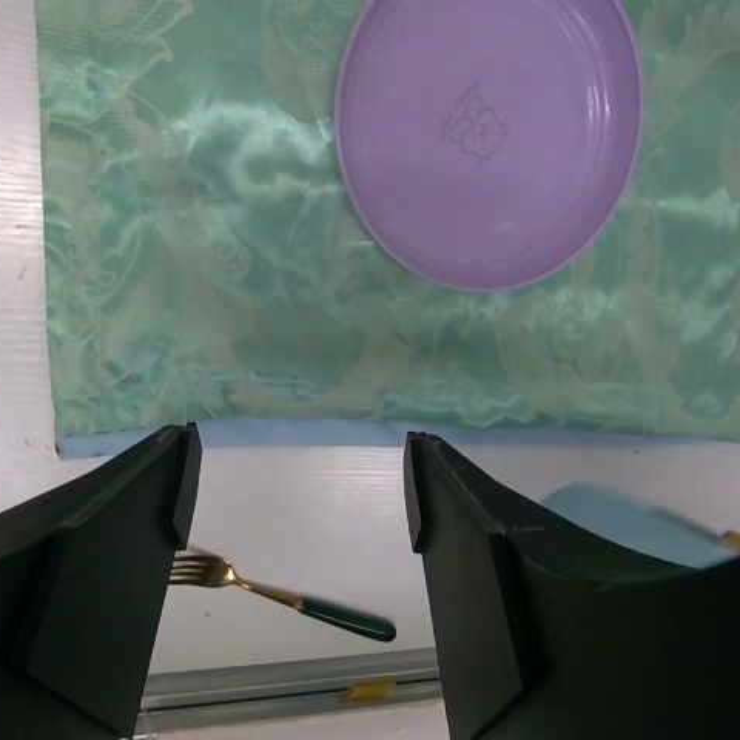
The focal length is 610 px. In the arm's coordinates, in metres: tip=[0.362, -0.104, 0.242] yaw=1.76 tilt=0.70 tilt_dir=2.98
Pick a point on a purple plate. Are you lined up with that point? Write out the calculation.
Purple plate: at (487, 114)
Going straight down, the gripper lands at: (209, 320)
Offset right in the picture ≈ 0.171 m
Offset up in the picture ≈ 0.122 m
Picture right, in the arm's axes = (cos(yaw), sin(yaw)) = (cos(1.76), sin(1.76)) = (-0.188, 0.982)
Picture up, in the arm's axes = (-sin(yaw), cos(yaw)) = (-0.982, -0.188)
Move = offset right * picture right + offset up * picture up = 0.171 * (-0.188, 0.982) + 0.122 * (-0.982, -0.188) = (-0.152, 0.145) m
New position = tip + move = (0.362, -0.104) + (-0.152, 0.145) = (0.210, 0.041) m
Distance to move = sqrt((-0.152)^2 + 0.145^2) = 0.210 m
Lined up (within 0.02 m)? 0.210 >= 0.02, so no
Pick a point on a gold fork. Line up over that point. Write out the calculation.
Gold fork: at (210, 571)
Going straight down, the gripper lands at: (209, 320)
Offset right in the picture ≈ -0.005 m
Offset up in the picture ≈ -0.172 m
Picture right, in the arm's axes = (cos(yaw), sin(yaw)) = (cos(1.76), sin(1.76)) = (-0.188, 0.982)
Picture up, in the arm's axes = (-sin(yaw), cos(yaw)) = (-0.982, -0.188)
Move = offset right * picture right + offset up * picture up = -0.005 * (-0.188, 0.982) + (-0.172) * (-0.982, -0.188) = (0.170, 0.027) m
New position = tip + move = (0.362, -0.104) + (0.170, 0.027) = (0.532, -0.077) m
Distance to move = sqrt(0.170^2 + 0.027^2) = 0.172 m
Lined up already (within 0.02 m)? 0.172 >= 0.02, so no
